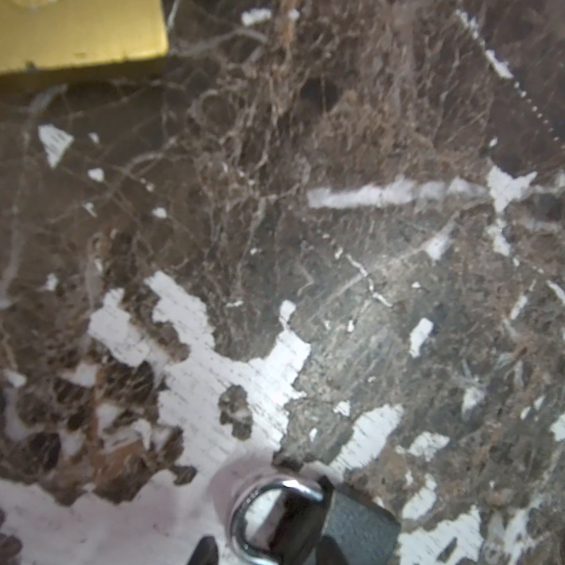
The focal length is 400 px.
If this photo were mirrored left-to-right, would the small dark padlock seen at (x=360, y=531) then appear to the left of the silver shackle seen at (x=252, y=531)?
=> yes
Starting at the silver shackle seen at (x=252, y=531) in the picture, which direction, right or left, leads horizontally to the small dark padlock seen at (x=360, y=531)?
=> right
